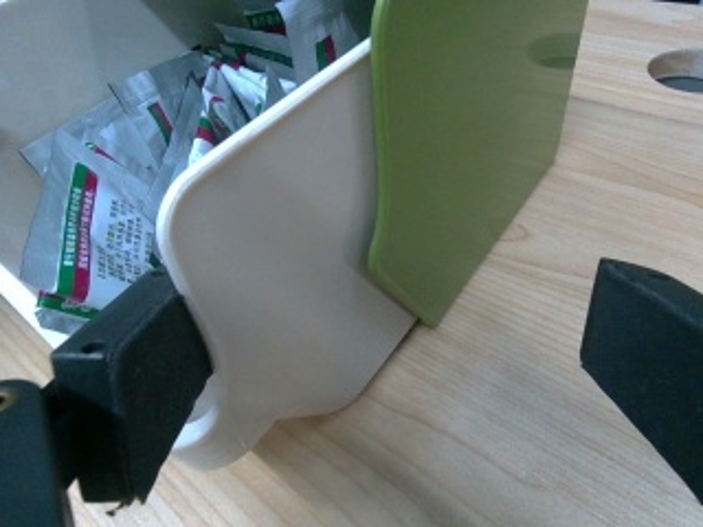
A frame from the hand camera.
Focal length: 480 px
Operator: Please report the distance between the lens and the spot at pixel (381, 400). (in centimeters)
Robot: 16.7 cm
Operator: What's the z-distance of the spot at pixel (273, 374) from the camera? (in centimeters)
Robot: 10.5 cm
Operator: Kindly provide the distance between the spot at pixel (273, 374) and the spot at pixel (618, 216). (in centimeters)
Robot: 17.5 cm
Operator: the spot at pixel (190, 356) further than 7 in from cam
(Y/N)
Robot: N
